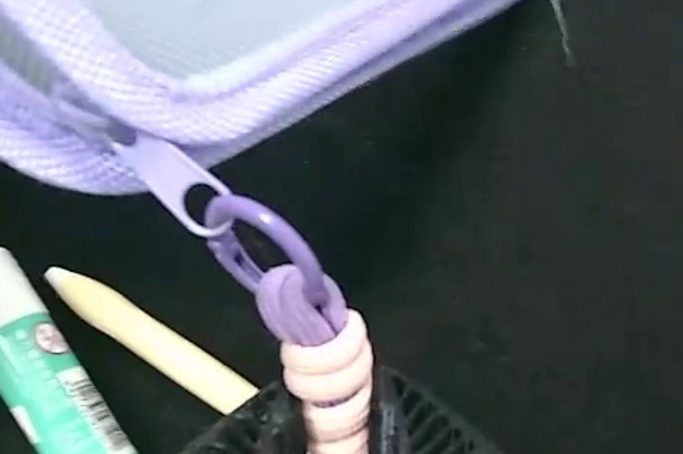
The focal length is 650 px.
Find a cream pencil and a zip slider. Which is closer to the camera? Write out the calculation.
Cream pencil: at (149, 341), depth ≈ 18.7 cm
Zip slider: at (161, 177), depth ≈ 13.7 cm
Compare the depths: 13.7 < 18.7
Answer: zip slider
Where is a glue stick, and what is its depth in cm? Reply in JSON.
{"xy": [41, 376], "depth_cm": 16.9}
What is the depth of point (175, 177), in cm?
13.7
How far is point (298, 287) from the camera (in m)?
0.118
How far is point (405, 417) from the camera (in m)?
0.122
